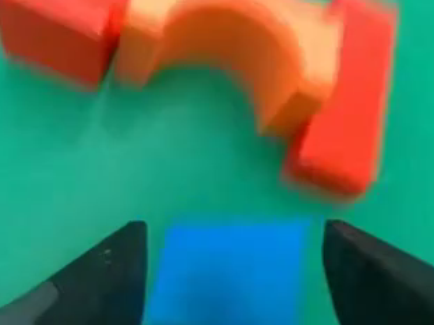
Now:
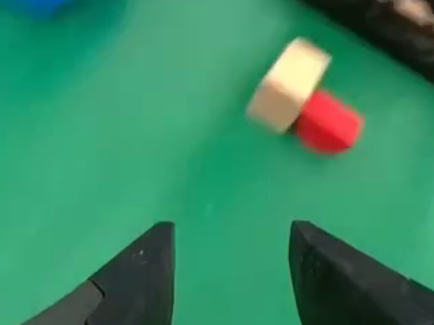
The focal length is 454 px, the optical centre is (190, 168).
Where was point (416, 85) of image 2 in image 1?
out of view
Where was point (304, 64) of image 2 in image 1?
out of view
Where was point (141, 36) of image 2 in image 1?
out of view
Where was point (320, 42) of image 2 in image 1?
out of view
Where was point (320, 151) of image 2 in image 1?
out of view
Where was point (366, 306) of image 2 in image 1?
on the gripper
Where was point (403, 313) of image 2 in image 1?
on the gripper
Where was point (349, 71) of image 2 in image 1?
out of view
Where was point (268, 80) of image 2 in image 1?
out of view
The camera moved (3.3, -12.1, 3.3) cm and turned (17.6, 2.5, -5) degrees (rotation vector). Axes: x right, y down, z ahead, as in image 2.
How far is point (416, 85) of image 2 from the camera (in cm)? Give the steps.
Match in image 1: out of view, so can't triangulate
Depth ~ 38.5 cm
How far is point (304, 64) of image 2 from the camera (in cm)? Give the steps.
Match in image 1: out of view, so can't triangulate
Depth ~ 29.1 cm
